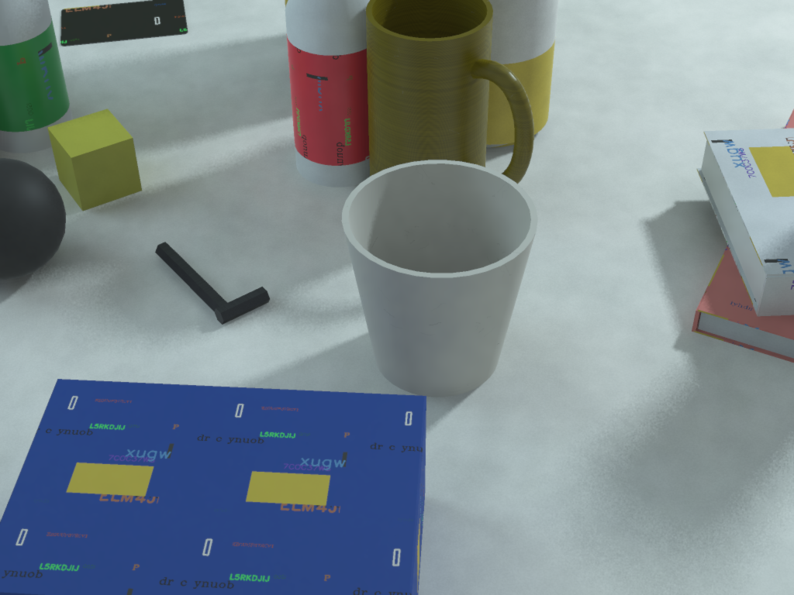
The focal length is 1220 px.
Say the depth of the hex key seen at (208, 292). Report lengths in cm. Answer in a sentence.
The camera sees the hex key seen at (208, 292) at a depth of 61.6 centimetres.
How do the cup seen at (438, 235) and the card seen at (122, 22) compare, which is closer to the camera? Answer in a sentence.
Between the cup seen at (438, 235) and the card seen at (122, 22), the lens is nearest to the cup.
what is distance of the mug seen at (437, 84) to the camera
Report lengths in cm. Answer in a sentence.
Looking through the camera, the mug seen at (437, 84) is about 61.2 centimetres away.
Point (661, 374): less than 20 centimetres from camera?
no
